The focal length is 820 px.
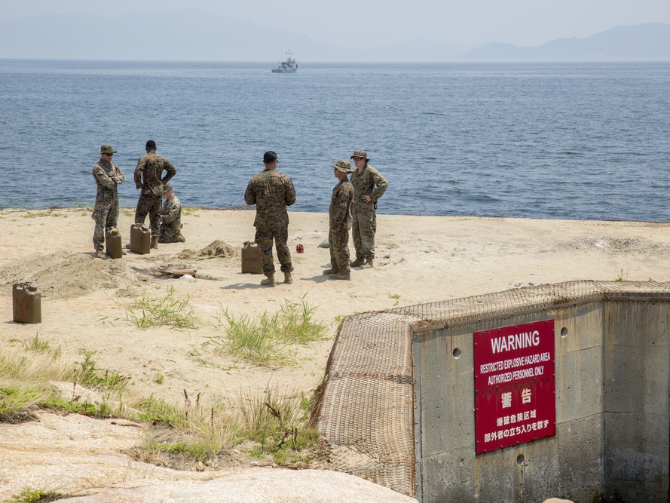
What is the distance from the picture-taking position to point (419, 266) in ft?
44.1

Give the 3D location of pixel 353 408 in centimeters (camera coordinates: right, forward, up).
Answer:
(13, 587, -112)

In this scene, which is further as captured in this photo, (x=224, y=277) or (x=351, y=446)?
(x=224, y=277)

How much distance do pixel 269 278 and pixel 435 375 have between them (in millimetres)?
5252

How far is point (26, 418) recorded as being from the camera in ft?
20.1

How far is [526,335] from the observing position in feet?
24.7

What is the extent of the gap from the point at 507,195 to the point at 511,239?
1463 cm

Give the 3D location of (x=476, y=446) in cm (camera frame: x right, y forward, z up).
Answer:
(127, 736, -175)

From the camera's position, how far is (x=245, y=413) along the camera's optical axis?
623 centimetres

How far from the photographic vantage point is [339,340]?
7.17 meters

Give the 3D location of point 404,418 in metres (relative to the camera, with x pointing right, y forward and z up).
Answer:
(0.49, 5.84, -1.19)

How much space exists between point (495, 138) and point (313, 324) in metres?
44.6

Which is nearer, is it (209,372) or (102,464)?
(102,464)

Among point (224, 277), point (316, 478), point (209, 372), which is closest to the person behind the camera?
point (316, 478)

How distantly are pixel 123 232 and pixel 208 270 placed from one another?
4129 mm

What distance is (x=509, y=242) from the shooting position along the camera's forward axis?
1569 cm

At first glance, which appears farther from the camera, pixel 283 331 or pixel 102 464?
pixel 283 331

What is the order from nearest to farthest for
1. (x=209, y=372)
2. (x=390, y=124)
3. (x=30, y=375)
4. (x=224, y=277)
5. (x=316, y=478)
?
(x=316, y=478) < (x=30, y=375) < (x=209, y=372) < (x=224, y=277) < (x=390, y=124)

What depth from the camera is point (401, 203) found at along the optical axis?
28.8 metres

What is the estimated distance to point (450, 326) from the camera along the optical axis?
279 inches

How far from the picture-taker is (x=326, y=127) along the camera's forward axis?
2436 inches

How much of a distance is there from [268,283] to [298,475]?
7.11 metres

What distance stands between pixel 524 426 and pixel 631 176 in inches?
1142
